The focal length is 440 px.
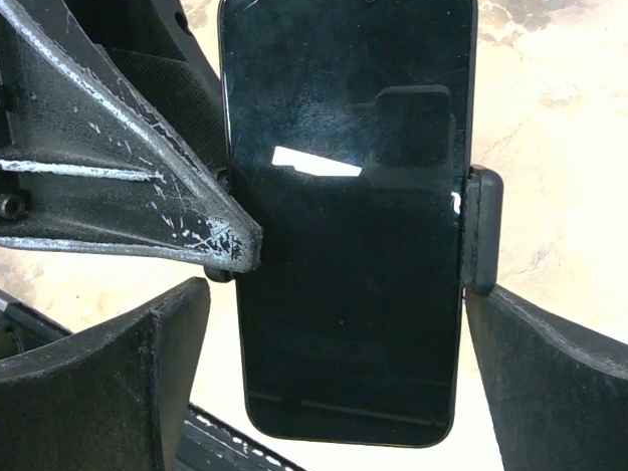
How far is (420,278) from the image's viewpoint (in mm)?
127

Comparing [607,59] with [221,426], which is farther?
[221,426]

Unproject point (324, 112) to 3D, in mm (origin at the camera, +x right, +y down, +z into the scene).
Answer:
(3, -34, 122)

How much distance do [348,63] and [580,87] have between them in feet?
0.963

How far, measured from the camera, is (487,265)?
12.1 cm

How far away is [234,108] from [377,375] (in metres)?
0.092

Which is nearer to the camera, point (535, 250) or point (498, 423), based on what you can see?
point (498, 423)

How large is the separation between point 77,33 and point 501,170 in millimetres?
303

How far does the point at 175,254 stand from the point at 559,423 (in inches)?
4.11

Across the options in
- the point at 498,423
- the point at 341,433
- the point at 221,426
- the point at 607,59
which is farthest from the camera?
the point at 221,426

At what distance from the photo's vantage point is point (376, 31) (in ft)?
0.376

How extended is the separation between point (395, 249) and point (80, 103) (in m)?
0.094

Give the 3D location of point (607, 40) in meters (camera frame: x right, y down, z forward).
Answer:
(0.227, -0.151, 0.322)

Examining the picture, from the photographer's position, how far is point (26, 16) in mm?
106

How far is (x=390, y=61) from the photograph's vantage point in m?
0.115

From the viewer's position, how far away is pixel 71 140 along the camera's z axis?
124 millimetres

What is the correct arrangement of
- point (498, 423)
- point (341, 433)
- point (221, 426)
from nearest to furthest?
point (498, 423) → point (341, 433) → point (221, 426)

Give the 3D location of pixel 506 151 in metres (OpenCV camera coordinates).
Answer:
(0.152, -0.067, 0.336)

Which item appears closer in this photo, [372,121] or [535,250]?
[372,121]

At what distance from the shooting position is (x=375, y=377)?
139 mm

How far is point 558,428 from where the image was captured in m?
0.083

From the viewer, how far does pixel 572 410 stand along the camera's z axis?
7.8cm

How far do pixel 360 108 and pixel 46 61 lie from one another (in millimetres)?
83
